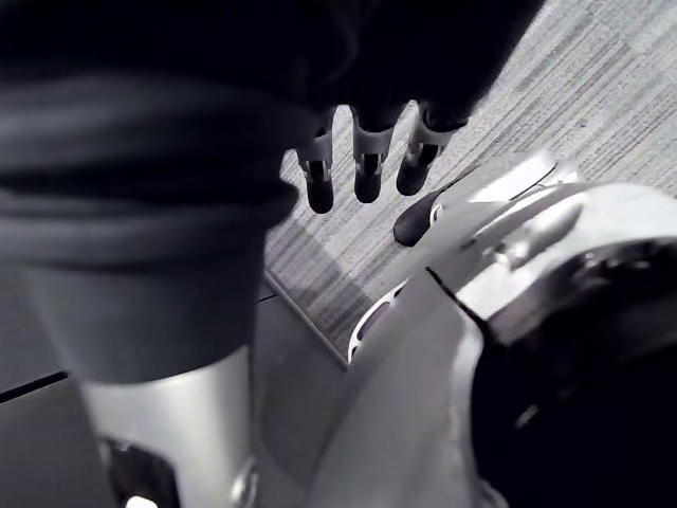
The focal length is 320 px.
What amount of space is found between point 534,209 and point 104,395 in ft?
0.433

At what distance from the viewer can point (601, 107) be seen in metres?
0.475

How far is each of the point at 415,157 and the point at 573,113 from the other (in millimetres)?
505

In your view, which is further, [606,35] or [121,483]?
[606,35]

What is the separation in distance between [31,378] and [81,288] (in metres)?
0.179

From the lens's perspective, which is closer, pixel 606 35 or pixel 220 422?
pixel 220 422

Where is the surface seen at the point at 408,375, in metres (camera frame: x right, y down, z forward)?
(0.023, 0.031, 0.091)

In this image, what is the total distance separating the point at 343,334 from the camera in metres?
0.652

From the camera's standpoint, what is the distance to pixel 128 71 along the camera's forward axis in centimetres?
4.2

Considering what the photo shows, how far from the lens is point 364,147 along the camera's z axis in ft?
0.477

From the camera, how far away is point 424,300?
114mm

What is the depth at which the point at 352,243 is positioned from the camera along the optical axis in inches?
24.32

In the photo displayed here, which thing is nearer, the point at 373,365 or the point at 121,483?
the point at 121,483

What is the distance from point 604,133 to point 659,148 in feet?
0.259

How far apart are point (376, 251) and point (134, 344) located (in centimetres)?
56.0

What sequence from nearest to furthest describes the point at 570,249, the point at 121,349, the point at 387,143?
1. the point at 121,349
2. the point at 570,249
3. the point at 387,143

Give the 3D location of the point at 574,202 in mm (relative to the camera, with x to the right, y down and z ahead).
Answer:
(71, -19, 92)

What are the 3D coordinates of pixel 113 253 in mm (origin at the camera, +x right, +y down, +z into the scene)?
(-36, -2, 53)

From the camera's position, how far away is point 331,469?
95mm

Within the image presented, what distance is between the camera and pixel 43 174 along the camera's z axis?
0.152ft

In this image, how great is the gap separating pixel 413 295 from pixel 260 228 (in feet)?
0.252

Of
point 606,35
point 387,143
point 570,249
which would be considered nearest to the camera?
point 570,249

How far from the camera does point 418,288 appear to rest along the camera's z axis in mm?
125
